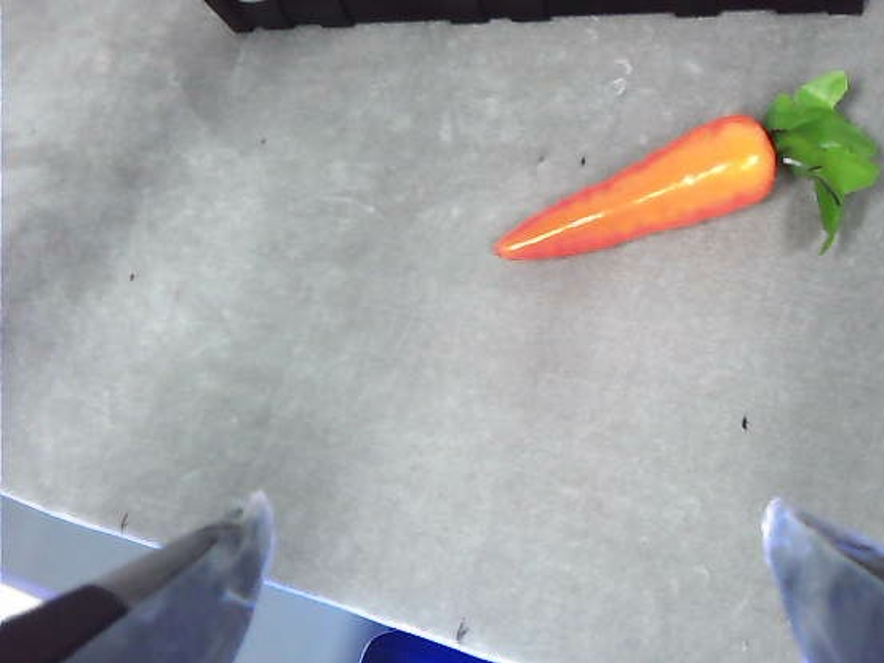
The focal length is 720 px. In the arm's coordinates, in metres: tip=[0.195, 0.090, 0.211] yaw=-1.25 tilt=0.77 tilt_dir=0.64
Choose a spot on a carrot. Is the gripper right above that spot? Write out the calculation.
Carrot: pixel (715, 171)
Where the gripper would land: (654, 593)
Gap right in the picture ≈ 0.042 m
Gap up in the picture ≈ 0.180 m
Picture right, in the arm's axes = (cos(yaw), sin(yaw)) = (cos(-1.25), sin(-1.25)) = (0.315, -0.949)
Picture up, in the arm's axes = (-sin(yaw), cos(yaw)) = (0.949, 0.315)
Move = gap right × picture right + gap up × picture up = 0.042 × (0.315, -0.949) + 0.180 × (0.949, 0.315) = (0.184, 0.017) m
New position = tip + move = (0.195, 0.090) + (0.184, 0.017) = (0.379, 0.107) m
Length of the move = √(0.184² + 0.017²) = 0.185 m
Lined up (within 0.02 m)? 0.185 ≥ 0.02, so no
